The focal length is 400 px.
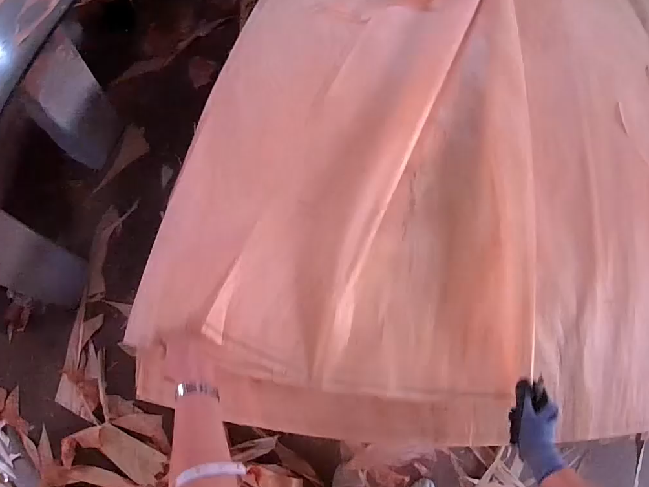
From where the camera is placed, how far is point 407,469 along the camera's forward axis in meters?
1.048

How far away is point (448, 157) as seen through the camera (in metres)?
0.725

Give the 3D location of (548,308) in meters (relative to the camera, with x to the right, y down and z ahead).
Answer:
(0.413, 0.124, 0.650)

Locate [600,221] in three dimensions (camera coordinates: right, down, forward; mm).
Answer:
(576, -47, 692)

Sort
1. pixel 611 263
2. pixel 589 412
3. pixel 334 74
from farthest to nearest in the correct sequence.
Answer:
pixel 334 74 → pixel 611 263 → pixel 589 412

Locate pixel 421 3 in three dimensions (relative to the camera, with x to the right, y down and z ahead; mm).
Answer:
(231, -637, 889)

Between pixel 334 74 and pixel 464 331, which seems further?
pixel 334 74

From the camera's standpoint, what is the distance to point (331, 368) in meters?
0.607

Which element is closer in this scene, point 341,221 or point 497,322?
point 497,322

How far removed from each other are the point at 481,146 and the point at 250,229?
46.6 centimetres

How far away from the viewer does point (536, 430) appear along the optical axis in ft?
1.585

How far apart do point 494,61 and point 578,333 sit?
0.619 m

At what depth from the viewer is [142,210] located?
1.385 meters

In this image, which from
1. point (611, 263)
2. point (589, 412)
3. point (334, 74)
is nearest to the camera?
point (589, 412)

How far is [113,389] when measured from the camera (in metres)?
1.173

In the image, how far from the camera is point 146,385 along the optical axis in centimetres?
61.6

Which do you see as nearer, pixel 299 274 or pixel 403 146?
pixel 299 274

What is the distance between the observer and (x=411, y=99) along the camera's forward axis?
0.775 meters

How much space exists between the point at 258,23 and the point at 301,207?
1.846 ft

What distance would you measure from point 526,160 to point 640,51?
2.540 ft

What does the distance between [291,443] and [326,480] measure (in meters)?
0.158

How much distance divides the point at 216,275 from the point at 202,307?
0.062 metres

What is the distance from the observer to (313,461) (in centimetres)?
106.4
